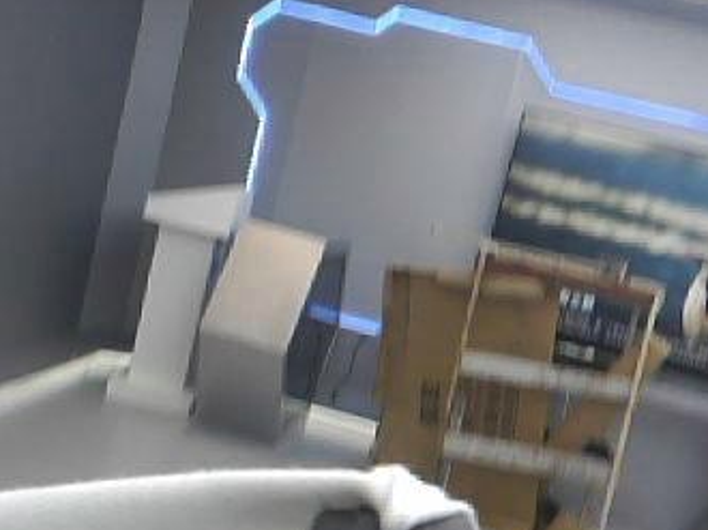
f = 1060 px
The range from the camera to pixel <691, 430> is 4.6 metres.
Relative to the camera, pixel <548, 33> sits at a depth of 4.7 metres.
The camera sees pixel <254, 162> at a depth of 4.9 metres.
Ranking pixel <591, 337> and pixel <387, 232> by depth, the farther comes out as pixel <387, 232>.
